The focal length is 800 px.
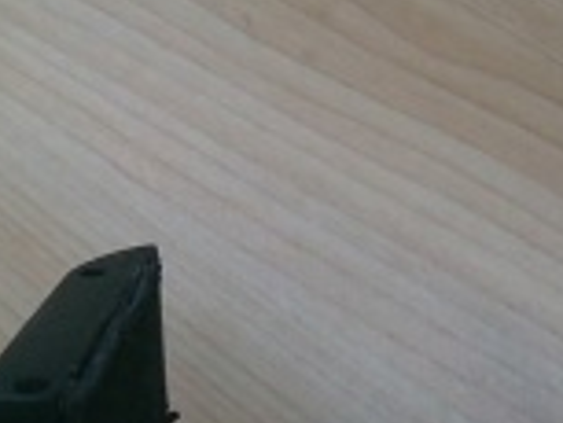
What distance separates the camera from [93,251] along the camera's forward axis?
0.487 ft

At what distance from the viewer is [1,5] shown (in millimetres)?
177

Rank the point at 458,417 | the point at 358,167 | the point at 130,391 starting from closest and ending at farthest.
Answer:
the point at 130,391
the point at 458,417
the point at 358,167

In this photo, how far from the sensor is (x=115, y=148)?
0.527ft

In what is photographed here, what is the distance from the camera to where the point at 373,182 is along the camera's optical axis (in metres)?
0.163

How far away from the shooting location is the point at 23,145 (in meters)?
0.159

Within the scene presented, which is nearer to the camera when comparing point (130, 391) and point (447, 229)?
point (130, 391)

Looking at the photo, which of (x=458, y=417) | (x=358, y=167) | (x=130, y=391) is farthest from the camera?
(x=358, y=167)

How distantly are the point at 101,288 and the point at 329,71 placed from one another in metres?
0.101

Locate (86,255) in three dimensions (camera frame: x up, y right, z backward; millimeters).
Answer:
(-8, -35, -148)

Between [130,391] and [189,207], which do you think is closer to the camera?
[130,391]

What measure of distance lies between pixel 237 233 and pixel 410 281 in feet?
0.112

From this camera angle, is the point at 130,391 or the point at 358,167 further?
the point at 358,167

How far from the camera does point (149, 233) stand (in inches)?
5.97

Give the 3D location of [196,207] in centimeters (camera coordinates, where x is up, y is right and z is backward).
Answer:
(0.1, -1.6, -15.6)

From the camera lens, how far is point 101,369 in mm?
73

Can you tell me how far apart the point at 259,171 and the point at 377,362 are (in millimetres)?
45

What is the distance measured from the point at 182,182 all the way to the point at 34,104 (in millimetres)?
35

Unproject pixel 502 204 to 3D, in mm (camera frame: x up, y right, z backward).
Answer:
(1, 46, -163)

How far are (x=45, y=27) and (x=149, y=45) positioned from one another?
0.87 inches

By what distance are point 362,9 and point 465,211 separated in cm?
5.7

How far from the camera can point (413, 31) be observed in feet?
0.607

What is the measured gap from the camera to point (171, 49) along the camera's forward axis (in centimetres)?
17.5
